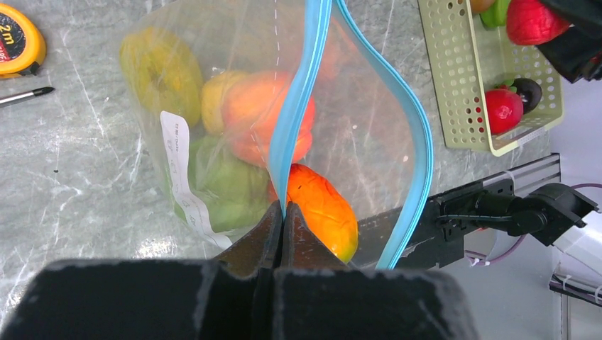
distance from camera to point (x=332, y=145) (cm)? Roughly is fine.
41 centimetres

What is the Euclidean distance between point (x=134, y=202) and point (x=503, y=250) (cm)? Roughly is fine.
66 centimetres

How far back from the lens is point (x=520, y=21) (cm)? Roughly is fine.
35 centimetres

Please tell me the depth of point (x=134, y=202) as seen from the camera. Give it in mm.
311 millimetres

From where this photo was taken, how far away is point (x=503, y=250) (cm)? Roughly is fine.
60 centimetres

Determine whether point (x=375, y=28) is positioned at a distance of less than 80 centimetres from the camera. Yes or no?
yes

